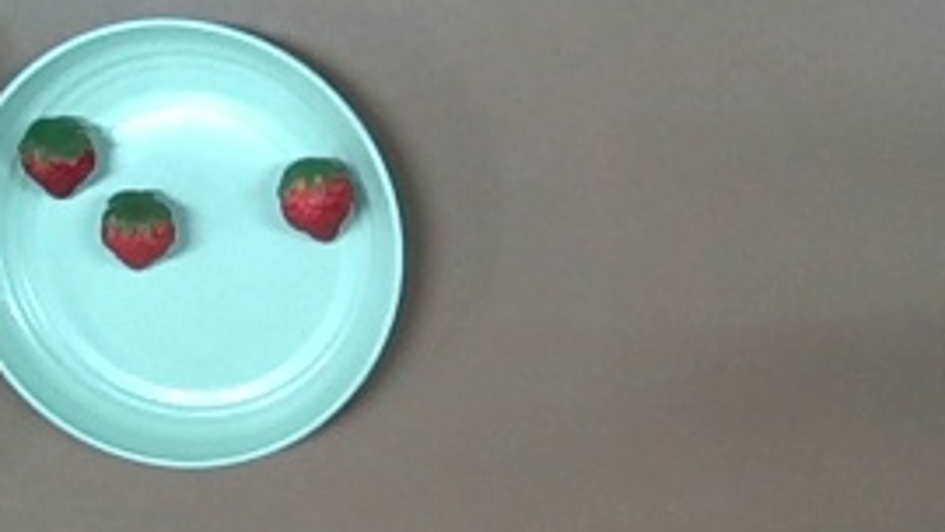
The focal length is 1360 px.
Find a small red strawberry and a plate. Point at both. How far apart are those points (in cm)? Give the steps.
Small red strawberry: pixel (313, 187), depth ≈ 56.9 cm
Plate: pixel (197, 362), depth ≈ 62.2 cm
Difference in the image plane ≈ 9.6 cm
Depth difference = 62.2 − 56.9 = 5.3 cm
Total distance = √(difference in the image plane² + depth difference²) = √(9.6² + 5.3²) = 11.0 cm
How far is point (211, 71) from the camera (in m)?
0.59
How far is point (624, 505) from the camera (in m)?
0.64
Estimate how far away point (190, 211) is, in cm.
60.8
